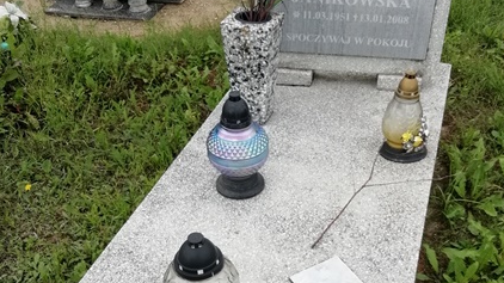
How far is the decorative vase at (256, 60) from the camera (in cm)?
189.3
